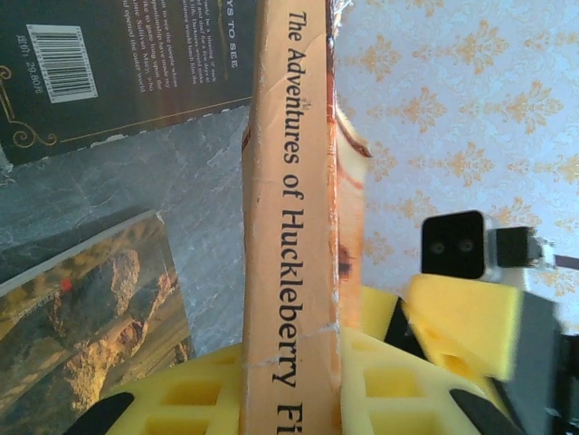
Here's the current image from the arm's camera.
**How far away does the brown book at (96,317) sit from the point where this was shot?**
The photo places the brown book at (96,317) at a depth of 184 mm.

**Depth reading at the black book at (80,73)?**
In camera coordinates, the black book at (80,73) has a depth of 163 mm.

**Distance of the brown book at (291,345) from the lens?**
The distance from the camera to the brown book at (291,345) comes out to 63 mm.

